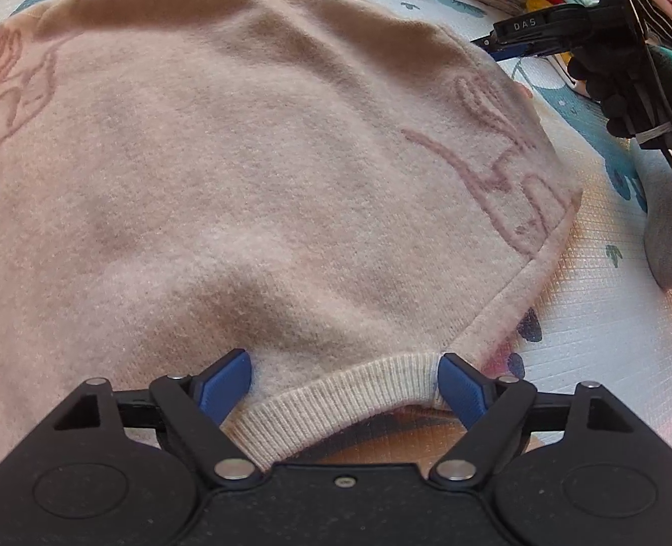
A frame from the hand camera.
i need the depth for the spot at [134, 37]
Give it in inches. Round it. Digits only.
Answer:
9
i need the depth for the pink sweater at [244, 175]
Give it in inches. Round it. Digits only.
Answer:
8
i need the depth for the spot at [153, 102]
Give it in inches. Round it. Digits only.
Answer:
8
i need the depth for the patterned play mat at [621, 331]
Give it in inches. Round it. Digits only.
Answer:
9
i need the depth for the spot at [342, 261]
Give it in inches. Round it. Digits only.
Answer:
7
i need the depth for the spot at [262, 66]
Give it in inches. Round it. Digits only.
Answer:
9
